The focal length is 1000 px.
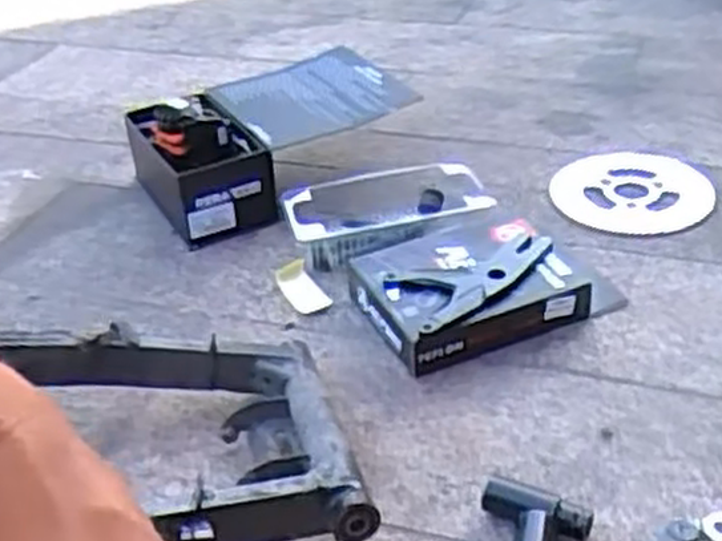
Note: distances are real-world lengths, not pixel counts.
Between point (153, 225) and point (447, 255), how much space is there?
0.340m

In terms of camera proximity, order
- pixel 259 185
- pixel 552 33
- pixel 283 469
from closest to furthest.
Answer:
pixel 283 469, pixel 259 185, pixel 552 33

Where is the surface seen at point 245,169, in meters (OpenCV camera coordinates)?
(-0.117, -0.103, 1.020)

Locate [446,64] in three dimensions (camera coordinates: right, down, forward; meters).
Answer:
(0.119, -0.288, 1.381)

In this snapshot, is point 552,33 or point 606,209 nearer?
point 606,209

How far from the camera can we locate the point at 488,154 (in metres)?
1.164

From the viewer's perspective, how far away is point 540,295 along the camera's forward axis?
0.869 metres

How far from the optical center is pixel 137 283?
3.246ft

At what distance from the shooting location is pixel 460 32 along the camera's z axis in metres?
1.476

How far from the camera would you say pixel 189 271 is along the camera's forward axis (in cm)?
99.4

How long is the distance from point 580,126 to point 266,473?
667 millimetres

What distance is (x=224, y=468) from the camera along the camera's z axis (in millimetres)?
786

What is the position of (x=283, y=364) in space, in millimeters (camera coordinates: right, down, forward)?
(-61, 75, 810)

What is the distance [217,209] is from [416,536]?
43.9 cm

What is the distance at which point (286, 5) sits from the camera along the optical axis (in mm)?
1571

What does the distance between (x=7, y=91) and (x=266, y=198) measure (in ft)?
1.694

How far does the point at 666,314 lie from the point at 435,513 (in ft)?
0.996

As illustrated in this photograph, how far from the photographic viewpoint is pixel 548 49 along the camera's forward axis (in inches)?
54.58

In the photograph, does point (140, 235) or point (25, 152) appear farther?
point (25, 152)

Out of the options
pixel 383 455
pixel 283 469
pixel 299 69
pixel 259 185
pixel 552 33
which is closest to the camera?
pixel 283 469

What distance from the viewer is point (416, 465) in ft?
2.512

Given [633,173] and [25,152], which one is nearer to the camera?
[633,173]

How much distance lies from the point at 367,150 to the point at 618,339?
0.440 m
